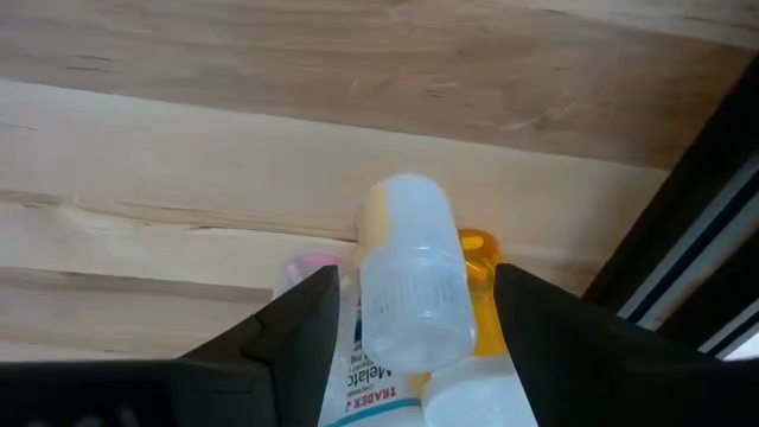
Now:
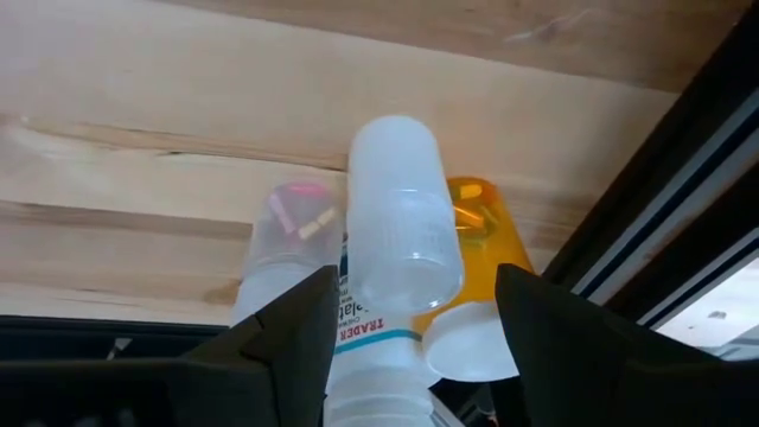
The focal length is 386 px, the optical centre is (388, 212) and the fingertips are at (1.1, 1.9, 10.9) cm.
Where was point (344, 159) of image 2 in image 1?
[355, 231]
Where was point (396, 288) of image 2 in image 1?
[409, 346]
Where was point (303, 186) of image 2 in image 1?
[318, 256]
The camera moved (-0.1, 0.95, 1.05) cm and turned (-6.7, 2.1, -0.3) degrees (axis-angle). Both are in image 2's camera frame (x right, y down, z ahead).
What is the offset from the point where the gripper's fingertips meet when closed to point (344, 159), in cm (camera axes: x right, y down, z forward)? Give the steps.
Same point in image 1: (355, 231)
Lens distortion: small
Without the rotation = (355, 231) rotated by (6.7, -2.1, 0.3) degrees = (341, 186)
Shift in y = 186 − 159 = 27 px
Pixels from centre = 186 − 212 = -26 px
Depth = (focal length × move down − pixels from centre × move ahead) ÷ shift = (386 × 0.95 − (-26) × 1.05) ÷ 27 = (366.7 − (-27.3)) ÷ 27 = 394 ÷ 27 = 14.6 cm
Right of the camera = (x − centre x) × depth ÷ focal length = (344 − 388) × 14.6 ÷ 386 = -1.7 cm
Down from the camera = (y − centre y) × depth ÷ focal length = (159 − 212) × 14.6 ÷ 386 = -2.0 cm
From the fingertips = (right, down, depth) − fingertips = (-1.7, -2.0, 14.6) − (1.1, 1.9, 10.9) = (-2.8, -3.9, 3.7) cm
Between the fingers? no
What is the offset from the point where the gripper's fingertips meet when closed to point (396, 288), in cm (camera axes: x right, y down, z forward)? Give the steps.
Same point in image 1: (409, 346)
Lens distortion: small
Without the rotation = (409, 346) rotated by (6.7, -2.1, 0.3) degrees = (394, 297)
Shift in y = 297 − 288 = 9 px, too small to triangulate
Depth by eye ≈ 10.0 cm
Right of the camera = (x − centre x) × depth ÷ focal length = (396 − 388) × 10.0 ÷ 386 = 0.2 cm
Down from the camera = (y − centre y) × depth ÷ focal length = (288 − 212) × 10.0 ÷ 386 = 2.0 cm
From the fingertips = (right, down, depth) − fingertips = (0.2, 2.0, 10.0) − (1.1, 1.9, 10.9) = (-0.9, 0.1, -0.9) cm
Between the fingers? yes
